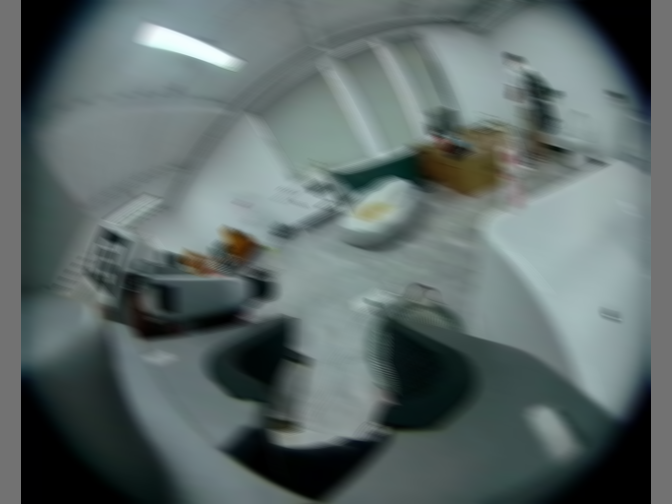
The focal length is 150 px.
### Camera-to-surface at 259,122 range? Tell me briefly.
Depth: 7 feet.

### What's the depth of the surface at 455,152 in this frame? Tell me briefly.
Maybe 4 feet.

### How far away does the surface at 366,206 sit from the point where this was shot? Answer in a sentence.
Its depth is about 5 feet.

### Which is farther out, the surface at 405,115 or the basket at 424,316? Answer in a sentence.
The surface at 405,115 sits farther back.

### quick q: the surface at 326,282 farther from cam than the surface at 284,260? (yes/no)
No

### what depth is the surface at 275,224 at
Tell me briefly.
Estimated at 10 feet.

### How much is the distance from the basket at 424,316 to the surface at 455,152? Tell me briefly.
Just about 5 feet.

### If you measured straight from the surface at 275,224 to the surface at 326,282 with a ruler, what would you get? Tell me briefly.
Just about 8 feet.

